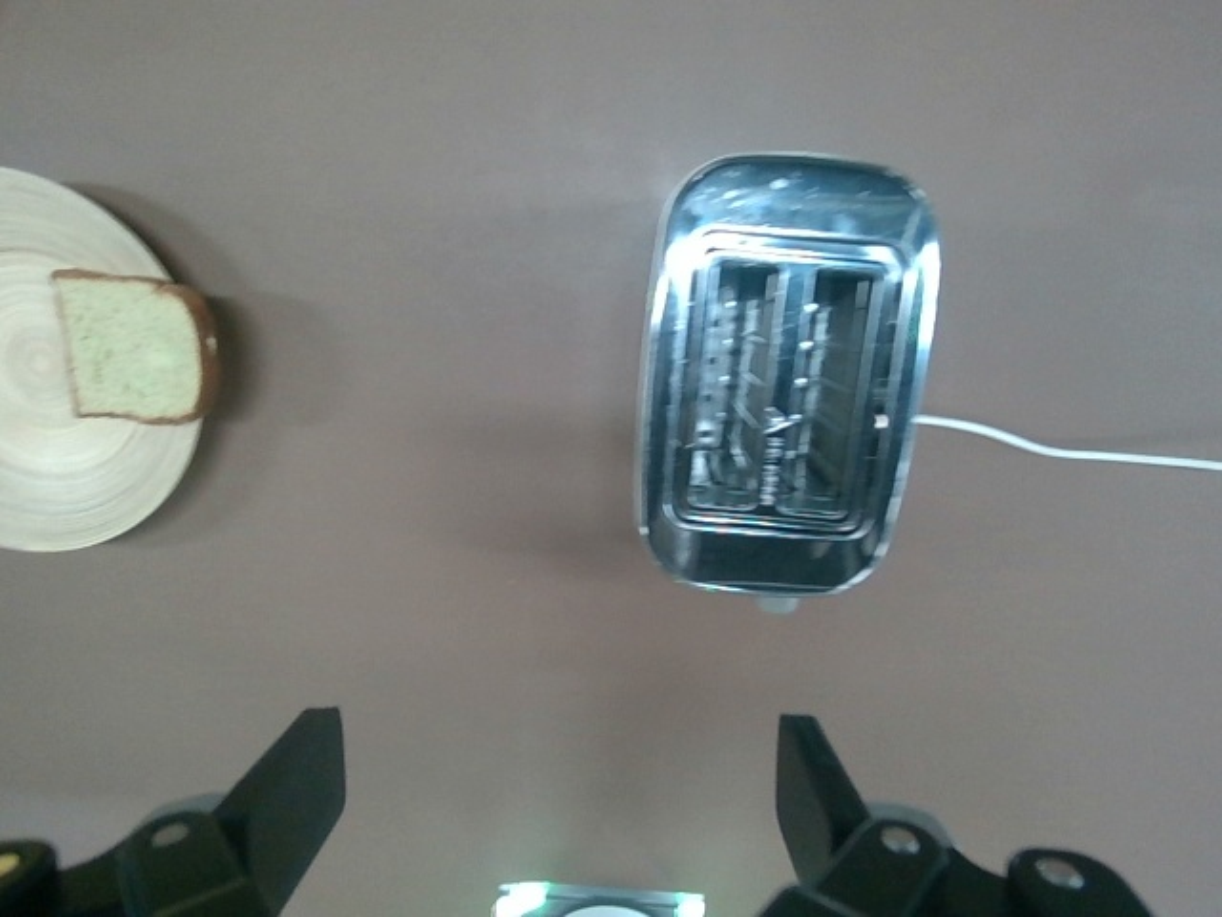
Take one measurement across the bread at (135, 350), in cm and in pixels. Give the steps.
True size ≈ 11.0 cm
Endpoints: (135, 277), (135, 419)
Apparent size = 419 − 277 = 142 px
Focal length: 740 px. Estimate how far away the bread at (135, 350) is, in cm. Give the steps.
Depth = focal length × true size / apparent size = 740 × 11.0 / 142 = 57.3 cm
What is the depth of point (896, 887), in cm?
9.5
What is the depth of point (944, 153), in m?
0.554
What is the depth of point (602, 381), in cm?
60.0
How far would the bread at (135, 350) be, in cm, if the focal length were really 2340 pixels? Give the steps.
Depth = focal length × true size / apparent size = 2340 × 11.0 / 142 = 181.3 cm
